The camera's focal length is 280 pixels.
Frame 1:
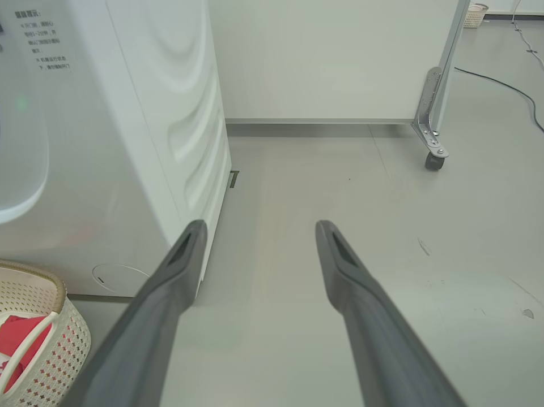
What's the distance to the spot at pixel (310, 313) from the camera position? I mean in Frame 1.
about 49.3 cm

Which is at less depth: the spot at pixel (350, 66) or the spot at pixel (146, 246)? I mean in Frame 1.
the spot at pixel (146, 246)

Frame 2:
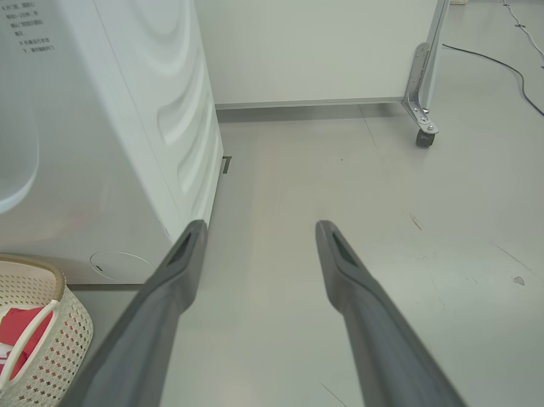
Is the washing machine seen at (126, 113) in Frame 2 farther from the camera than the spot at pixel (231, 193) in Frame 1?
no

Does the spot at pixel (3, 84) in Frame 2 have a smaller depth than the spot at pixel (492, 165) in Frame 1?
yes

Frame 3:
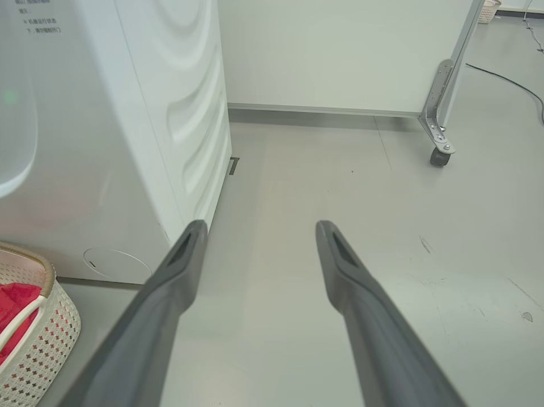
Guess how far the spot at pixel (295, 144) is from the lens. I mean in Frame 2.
about 83.6 cm

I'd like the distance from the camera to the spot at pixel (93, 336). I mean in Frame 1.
about 44.8 cm

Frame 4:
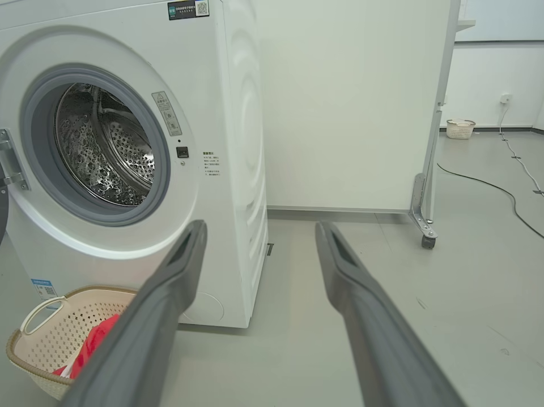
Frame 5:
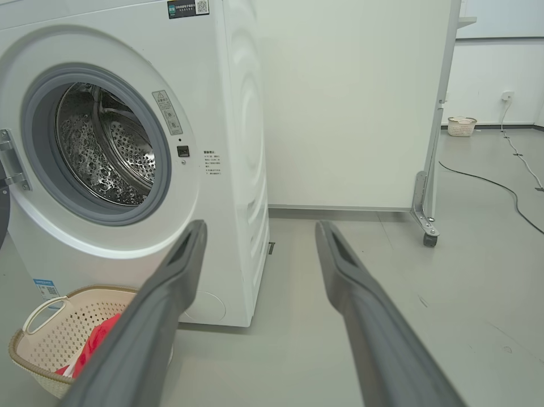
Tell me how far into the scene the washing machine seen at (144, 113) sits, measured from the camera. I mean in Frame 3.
about 27.6 cm

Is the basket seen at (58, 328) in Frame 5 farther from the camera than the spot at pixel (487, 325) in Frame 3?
yes

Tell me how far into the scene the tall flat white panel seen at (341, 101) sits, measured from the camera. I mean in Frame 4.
about 97.2 cm

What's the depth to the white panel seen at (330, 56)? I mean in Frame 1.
about 75.4 cm

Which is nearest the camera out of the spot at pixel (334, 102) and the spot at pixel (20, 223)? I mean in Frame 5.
the spot at pixel (20, 223)

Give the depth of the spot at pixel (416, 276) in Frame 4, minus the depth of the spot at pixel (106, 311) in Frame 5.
25.3 cm

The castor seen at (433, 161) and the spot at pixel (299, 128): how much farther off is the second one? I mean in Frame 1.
about 18.0 cm

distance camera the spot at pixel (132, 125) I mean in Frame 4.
about 78.4 cm

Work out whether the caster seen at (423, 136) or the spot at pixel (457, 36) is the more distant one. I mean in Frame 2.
the spot at pixel (457, 36)

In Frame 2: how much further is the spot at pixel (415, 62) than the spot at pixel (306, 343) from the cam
about 35.3 cm

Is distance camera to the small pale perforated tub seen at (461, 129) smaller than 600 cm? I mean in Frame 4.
yes

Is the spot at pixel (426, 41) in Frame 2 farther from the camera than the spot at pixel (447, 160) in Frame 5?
no

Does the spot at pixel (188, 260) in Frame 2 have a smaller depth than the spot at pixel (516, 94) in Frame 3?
yes

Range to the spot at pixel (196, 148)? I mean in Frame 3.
about 44.9 cm

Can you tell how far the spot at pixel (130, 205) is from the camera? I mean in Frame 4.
about 64.7 cm

